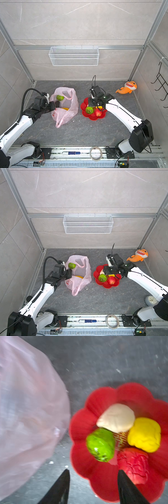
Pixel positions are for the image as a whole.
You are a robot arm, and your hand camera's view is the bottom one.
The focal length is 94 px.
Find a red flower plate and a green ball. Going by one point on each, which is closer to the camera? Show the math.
Red flower plate: at (96, 401), depth ≈ 25.0 cm
Green ball: at (100, 445), depth ≈ 19.9 cm
Depths: 19.9 < 25.0
Closer to the camera: green ball
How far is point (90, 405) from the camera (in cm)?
24.5
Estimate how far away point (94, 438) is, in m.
0.208
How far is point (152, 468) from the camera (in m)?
0.217
